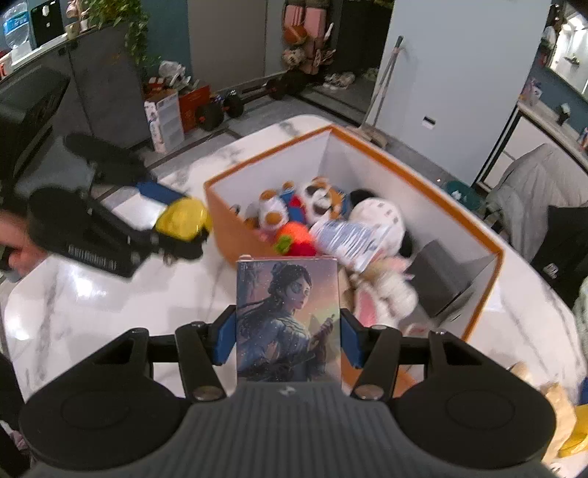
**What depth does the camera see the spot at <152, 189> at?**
The depth is 21.7 centimeters.

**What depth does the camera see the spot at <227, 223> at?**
The depth is 28.0 centimeters.

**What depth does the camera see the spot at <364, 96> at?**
The depth is 246.5 centimeters.

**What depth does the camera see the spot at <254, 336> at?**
The depth is 12.5 centimeters.

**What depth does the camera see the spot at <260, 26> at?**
The depth is 190.2 centimeters.

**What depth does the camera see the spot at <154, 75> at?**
The depth is 147.0 centimeters.

